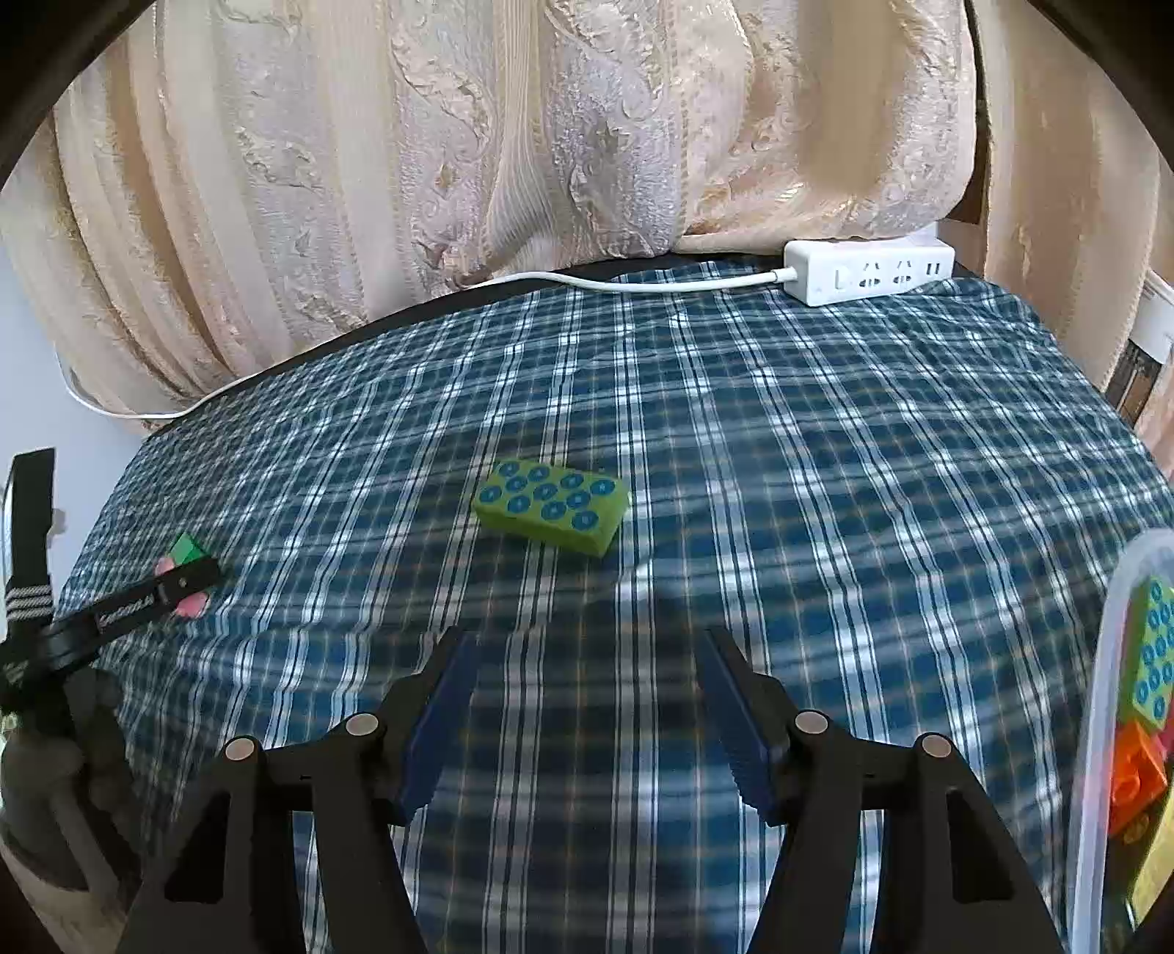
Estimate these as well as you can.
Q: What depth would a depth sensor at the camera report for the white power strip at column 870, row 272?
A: 0.26m
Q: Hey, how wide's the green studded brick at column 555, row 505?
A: 0.03m
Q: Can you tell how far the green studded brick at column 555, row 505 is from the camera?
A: 0.18m
